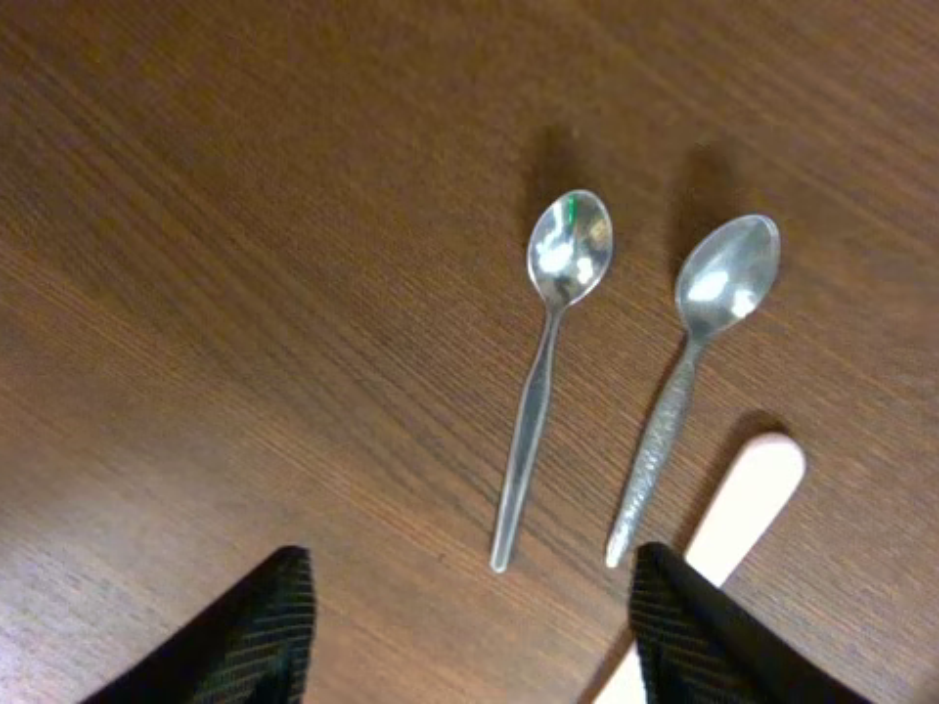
Would a gripper entering from the left border of the photo reach the metal spoon near (724,280) sooner than one entering from the right border?
[A] yes
[B] no
B
For the quickest grab of the white utensil handle near (769,468), should the gripper parked at the left or right edge of the picture be used?
[A] right
[B] left
A
